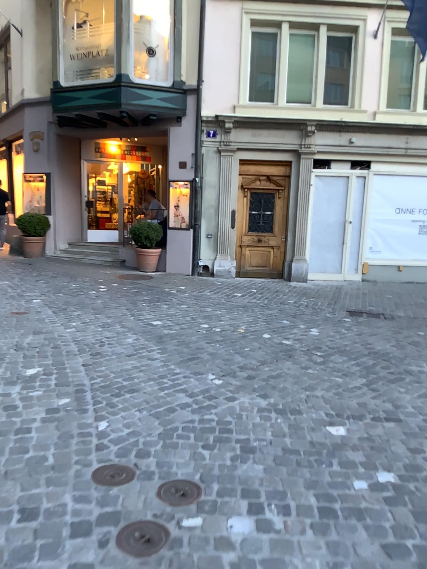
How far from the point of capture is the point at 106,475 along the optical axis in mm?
2180

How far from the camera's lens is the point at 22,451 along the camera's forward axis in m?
2.38

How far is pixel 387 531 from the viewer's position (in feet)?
6.15

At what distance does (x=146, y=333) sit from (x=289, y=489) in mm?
2911

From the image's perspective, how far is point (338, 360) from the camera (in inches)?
164

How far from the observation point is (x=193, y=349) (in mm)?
4355

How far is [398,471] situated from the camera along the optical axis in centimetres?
232

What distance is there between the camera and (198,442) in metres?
2.54

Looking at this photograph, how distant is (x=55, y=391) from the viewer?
125 inches

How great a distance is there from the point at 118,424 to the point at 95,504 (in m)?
0.76

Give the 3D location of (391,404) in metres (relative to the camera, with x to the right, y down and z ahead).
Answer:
(1.20, 0.85, 3.16)

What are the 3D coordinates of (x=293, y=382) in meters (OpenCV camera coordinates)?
(0.61, 0.79, 3.56)

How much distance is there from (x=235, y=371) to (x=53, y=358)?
150 centimetres

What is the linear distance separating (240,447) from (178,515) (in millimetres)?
664

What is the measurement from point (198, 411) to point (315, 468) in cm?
88

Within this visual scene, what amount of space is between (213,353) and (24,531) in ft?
8.44

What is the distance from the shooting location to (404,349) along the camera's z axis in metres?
4.58

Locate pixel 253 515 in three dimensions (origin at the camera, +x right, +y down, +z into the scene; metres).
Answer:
(0.17, 0.97, 1.93)
